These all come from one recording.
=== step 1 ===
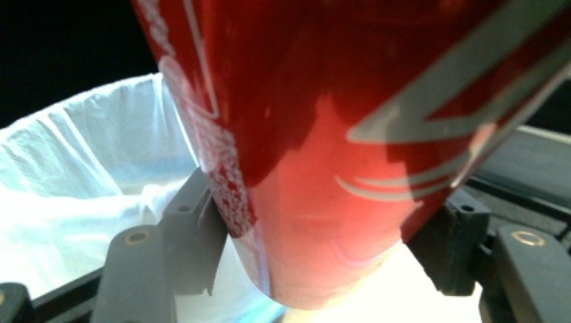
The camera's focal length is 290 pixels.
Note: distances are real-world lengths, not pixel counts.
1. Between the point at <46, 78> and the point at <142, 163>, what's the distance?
759 mm.
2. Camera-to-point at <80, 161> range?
293 mm.
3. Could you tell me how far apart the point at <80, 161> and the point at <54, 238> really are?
186 mm.
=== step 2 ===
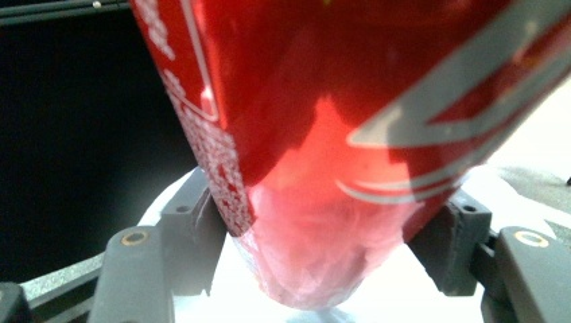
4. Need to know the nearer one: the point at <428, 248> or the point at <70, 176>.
The point at <428, 248>.
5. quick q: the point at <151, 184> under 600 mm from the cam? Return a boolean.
False
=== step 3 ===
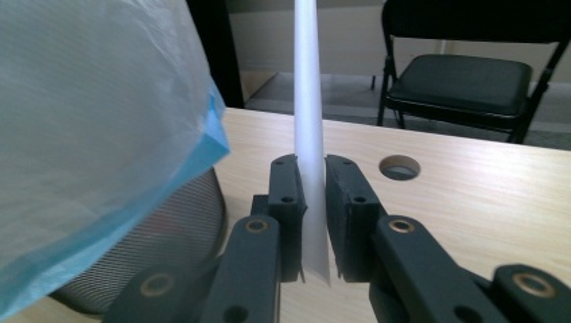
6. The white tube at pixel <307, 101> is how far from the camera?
126 mm.
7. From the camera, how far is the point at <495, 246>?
270 mm.
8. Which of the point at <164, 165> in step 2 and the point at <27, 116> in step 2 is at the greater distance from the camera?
The point at <164, 165> in step 2.
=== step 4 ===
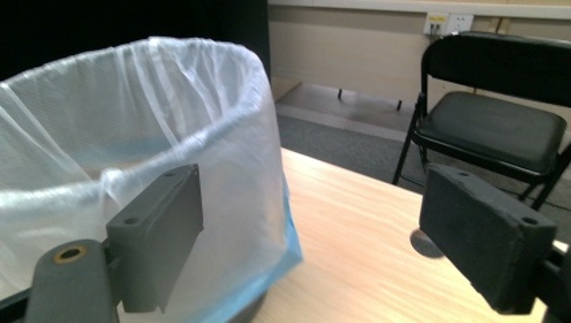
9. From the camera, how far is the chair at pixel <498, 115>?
1041 mm.
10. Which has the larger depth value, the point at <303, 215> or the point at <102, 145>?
The point at <303, 215>.
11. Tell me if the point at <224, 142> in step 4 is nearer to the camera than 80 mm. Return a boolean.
False
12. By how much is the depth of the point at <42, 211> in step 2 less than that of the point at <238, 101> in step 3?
658 mm.
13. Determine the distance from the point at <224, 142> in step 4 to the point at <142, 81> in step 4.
206 mm.
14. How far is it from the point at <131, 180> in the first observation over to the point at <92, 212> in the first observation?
234 mm.
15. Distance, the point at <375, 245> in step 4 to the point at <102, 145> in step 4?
367 mm.
